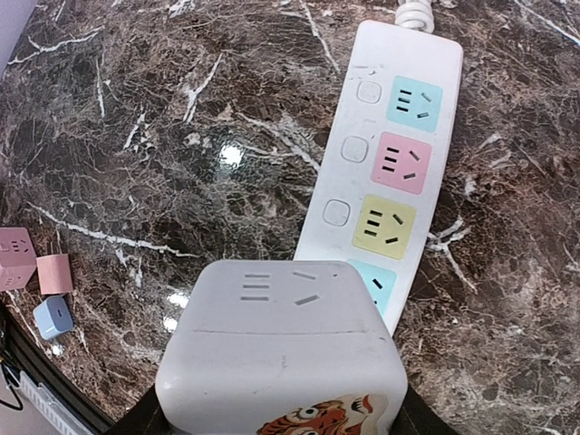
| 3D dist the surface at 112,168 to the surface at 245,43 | 174 mm |
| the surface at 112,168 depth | 275 mm |
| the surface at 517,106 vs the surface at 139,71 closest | the surface at 517,106 |
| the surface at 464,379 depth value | 194 mm |
